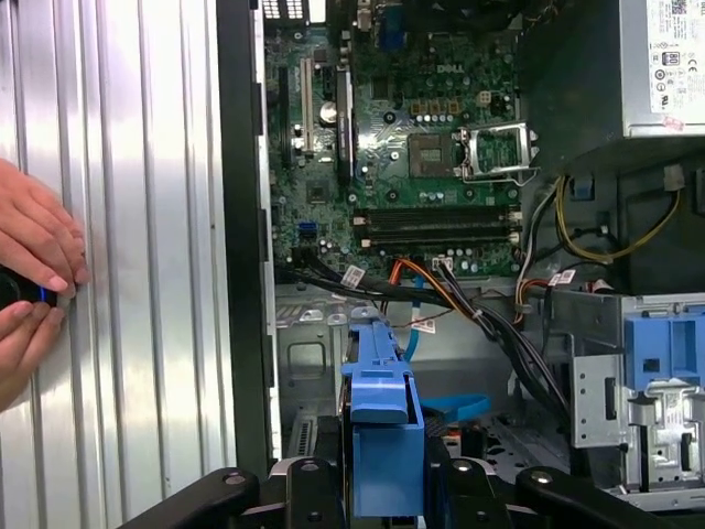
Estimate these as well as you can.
[request] How much distance separates the camera from point [225, 211]?
[reply] approximately 25.6 cm
[request] How much distance separates the camera from the ribbed aluminium counter at [144, 332]?
[reply] approximately 42.8 cm
[request] From where this photo was taken, how far away is point [494, 277]?
[reply] approximately 42.9 cm
[request] Does point [636, 384] or point [61, 239] sit farther from the camera?
[reply] point [61, 239]
[request] Measured from the camera, is point [57, 185] farther than point [463, 510]?
[reply] yes
[request] From this vantage point, how far off is point [321, 358]?
[reply] approximately 43.0 cm
